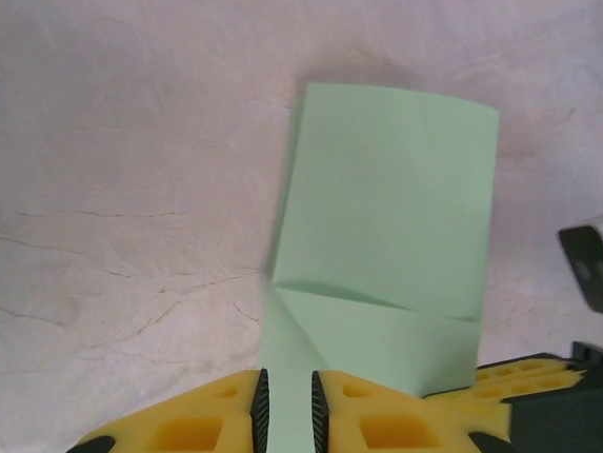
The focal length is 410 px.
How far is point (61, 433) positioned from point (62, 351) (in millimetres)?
30

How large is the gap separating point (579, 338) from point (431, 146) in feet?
1.25

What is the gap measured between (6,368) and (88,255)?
0.05m

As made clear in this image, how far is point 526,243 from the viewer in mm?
373

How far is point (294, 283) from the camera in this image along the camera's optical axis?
0.20 m

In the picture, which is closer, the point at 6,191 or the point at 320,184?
the point at 6,191

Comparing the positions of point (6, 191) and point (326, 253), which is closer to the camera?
point (6, 191)

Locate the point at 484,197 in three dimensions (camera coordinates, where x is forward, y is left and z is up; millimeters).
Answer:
(195, -85, 13)

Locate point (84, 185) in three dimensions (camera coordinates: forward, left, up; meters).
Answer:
(0.152, 0.081, 0.015)

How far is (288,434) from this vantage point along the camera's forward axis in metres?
0.21

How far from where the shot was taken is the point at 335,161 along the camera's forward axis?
0.678ft

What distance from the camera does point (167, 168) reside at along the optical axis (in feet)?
0.56

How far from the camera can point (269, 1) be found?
0.20 metres

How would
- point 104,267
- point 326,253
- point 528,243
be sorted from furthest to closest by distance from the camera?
point 528,243 → point 326,253 → point 104,267

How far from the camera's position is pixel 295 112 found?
21.4 cm

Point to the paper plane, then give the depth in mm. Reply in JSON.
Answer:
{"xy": [386, 222], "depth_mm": 197}

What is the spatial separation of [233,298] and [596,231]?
0.519 ft

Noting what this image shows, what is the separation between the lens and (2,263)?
5.33 inches
